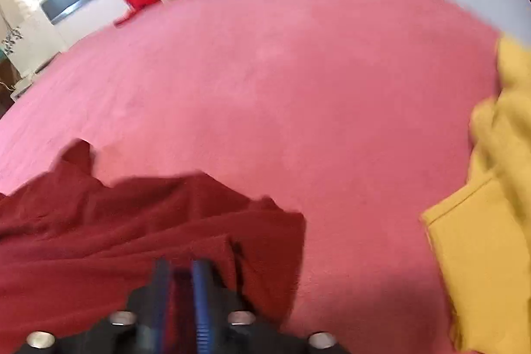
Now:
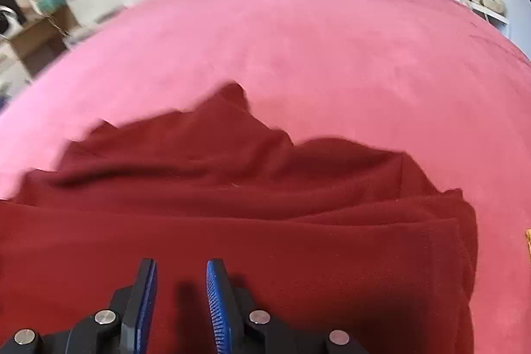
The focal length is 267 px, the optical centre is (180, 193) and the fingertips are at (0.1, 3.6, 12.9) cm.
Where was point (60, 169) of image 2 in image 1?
out of view
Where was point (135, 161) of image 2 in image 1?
[11, 224]
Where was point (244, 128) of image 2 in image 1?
[72, 184]
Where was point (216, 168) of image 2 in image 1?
[53, 222]
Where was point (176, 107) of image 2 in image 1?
[47, 168]
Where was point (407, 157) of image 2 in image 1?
[201, 178]
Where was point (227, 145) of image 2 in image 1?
[60, 201]
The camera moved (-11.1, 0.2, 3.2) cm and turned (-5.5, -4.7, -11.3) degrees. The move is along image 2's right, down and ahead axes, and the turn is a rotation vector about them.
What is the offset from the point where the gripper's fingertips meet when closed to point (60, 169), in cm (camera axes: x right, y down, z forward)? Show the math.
In image 1: out of view, so can't triangulate
Depth by eye ≈ 22.4 cm
Right of the camera ≈ -10.8 cm
Down from the camera ≈ -2.2 cm
Offset = (right, down, depth) − fingertips = (-10.8, -2.2, 22.4) − (0.1, 3.6, 12.9) = (-10.9, -5.8, 9.5) cm
Would closing now pinch that exact spot? no
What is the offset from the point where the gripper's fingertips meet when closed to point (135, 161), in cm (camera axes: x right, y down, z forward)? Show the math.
In image 1: (11, 224)
Lens distortion: too large to triangulate
Depth by eye ≈ 18.8 cm
Right of the camera = (x − centre x) × depth ÷ focal length = (135 − 180) × 18.8 ÷ 267 = -3.2 cm
Down from the camera = (y − centre y) × depth ÷ focal length = (161 − 193) × 18.8 ÷ 267 = -2.3 cm
Offset = (right, down, depth) − fingertips = (-3.2, -2.3, 18.8) − (0.1, 3.6, 12.9) = (-3.3, -5.9, 5.9) cm
Would closing now pinch that exact spot? no
